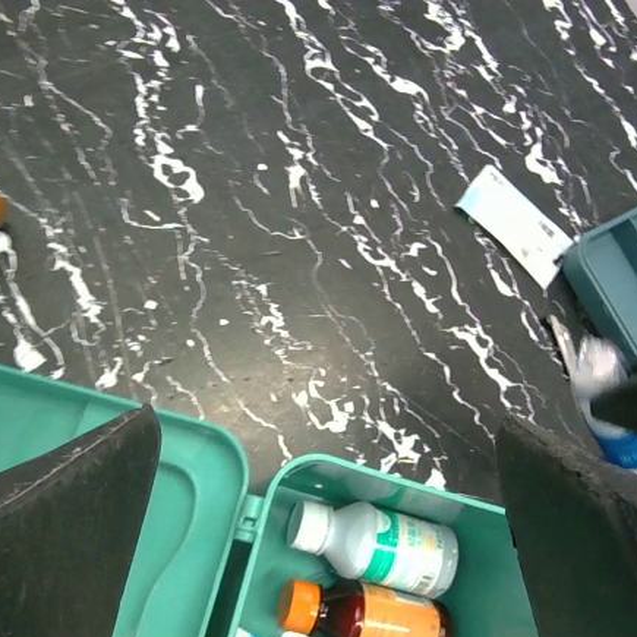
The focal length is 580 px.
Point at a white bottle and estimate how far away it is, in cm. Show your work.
Position in the image: (375, 545)
Endpoints: (288, 524), (458, 564)
Apparent span = √((458 - 288)² + (564 - 524)²) = 175 px
Actual span ≈ 10.5 cm
Distance from the camera = focal length · actual span / apparent span = 580 · 10.5 / 175 = 34.8 cm
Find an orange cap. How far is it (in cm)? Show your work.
Position in the image: (300, 601)
Endpoints: (293, 632), (304, 582)
Apparent span = √((304 - 293)² + (632 - 582)²) = 51 px
Actual span ≈ 2.7 cm
Distance from the camera = focal length · actual span / apparent span = 580 · 2.7 / 51 = 30.7 cm
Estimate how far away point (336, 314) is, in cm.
41.4
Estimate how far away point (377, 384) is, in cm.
41.0
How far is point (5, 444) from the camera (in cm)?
26.5
